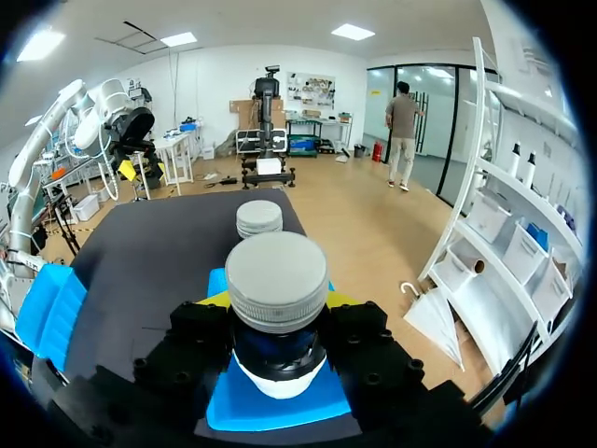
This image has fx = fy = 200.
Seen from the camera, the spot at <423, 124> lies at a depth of 254 cm.
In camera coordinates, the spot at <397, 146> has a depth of 224 cm.
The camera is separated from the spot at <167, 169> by 246 cm.
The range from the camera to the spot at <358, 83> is 356 cm.
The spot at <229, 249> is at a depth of 42 cm.
